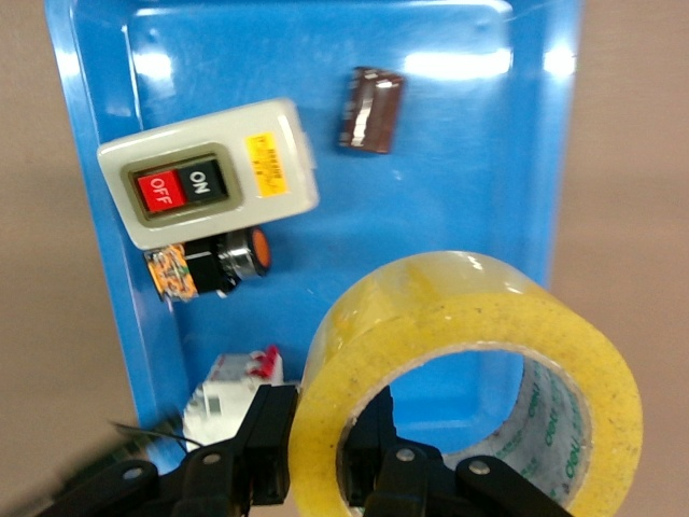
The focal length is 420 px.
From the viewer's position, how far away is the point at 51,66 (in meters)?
0.236

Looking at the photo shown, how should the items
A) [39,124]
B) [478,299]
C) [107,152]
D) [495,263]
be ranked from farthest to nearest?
1. [39,124]
2. [107,152]
3. [495,263]
4. [478,299]

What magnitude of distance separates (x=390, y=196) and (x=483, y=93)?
8.1cm

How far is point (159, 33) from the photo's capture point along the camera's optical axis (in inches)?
9.09

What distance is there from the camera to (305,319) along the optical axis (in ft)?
0.945

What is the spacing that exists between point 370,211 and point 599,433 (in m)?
0.180

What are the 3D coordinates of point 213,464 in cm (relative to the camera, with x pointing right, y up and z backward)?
(-3.1, -4.7, -9.7)

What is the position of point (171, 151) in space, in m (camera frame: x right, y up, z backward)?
(-0.085, 0.054, -0.201)

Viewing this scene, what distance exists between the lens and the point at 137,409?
0.275 metres

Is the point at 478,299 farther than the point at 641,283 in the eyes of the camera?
No

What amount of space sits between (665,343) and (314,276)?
25.9 centimetres

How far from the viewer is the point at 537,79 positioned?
222 mm

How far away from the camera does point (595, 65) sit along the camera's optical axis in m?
0.242

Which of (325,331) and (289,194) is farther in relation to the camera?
(289,194)

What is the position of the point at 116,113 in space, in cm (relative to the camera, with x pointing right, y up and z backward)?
(-12.7, 8.2, -22.8)

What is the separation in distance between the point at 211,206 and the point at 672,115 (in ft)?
0.905

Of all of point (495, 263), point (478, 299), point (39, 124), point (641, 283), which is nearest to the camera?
point (478, 299)

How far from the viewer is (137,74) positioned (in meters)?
0.237

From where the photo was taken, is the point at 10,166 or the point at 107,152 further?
the point at 10,166

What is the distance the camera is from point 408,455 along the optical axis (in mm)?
98

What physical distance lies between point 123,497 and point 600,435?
120 mm

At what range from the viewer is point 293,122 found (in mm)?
207

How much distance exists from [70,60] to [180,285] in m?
0.128
